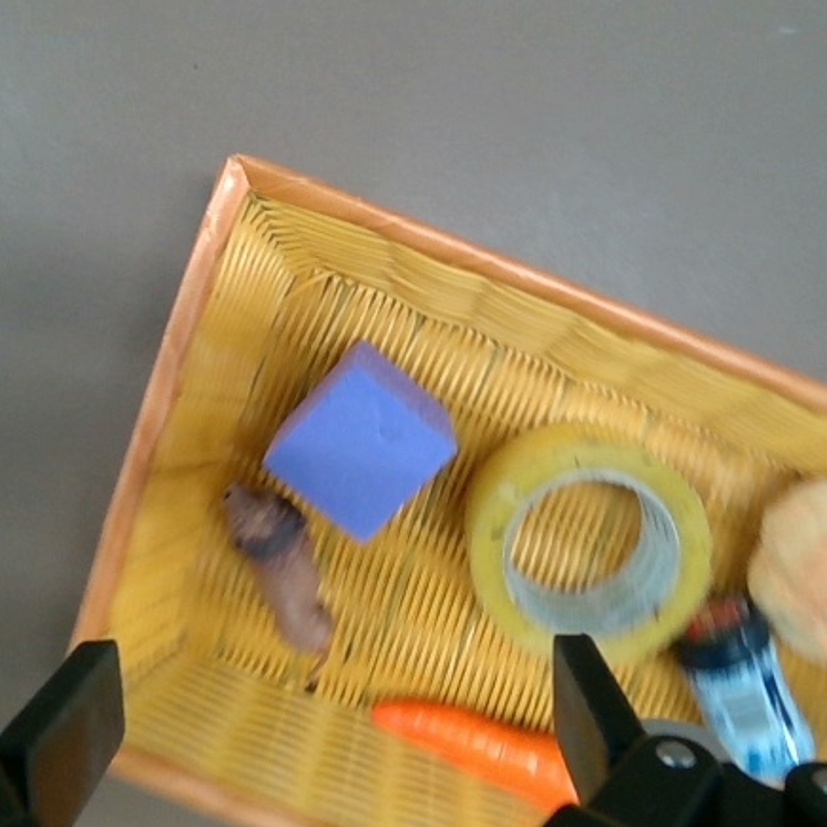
[request] If this photo were rotated 180 degrees, would the tape end up right of centre?
[reply] No.
[request] Between the tape and the purple cube at [368, 439], which would min() with key set to pixel x return, the tape or the purple cube at [368, 439]?
[reply] The purple cube.
[request] If the purple cube at [368, 439] and the orange toy carrot were accidentally swapped, on which side of the orange toy carrot would the purple cube at [368, 439] then be, left or right?
[reply] Right.
